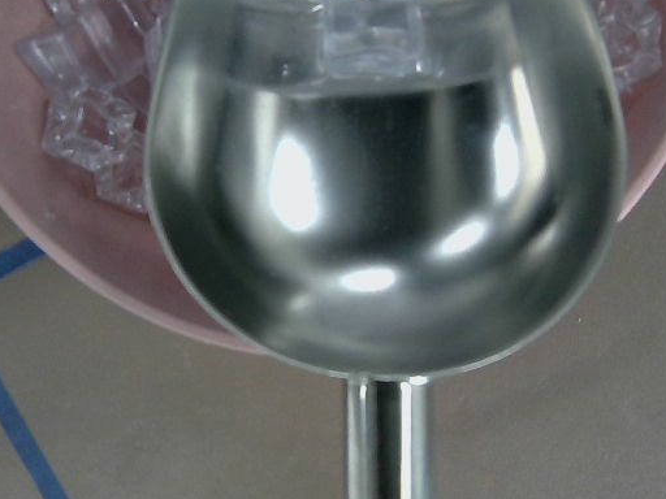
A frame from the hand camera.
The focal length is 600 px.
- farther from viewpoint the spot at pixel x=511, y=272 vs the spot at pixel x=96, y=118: spot at pixel x=96, y=118
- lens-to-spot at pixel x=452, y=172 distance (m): 0.135
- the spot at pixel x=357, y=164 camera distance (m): 0.134
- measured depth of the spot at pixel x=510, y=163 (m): 0.136
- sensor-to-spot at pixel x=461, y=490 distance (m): 0.255
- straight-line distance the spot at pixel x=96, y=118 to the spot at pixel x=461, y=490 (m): 0.204
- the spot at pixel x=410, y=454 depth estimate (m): 0.105
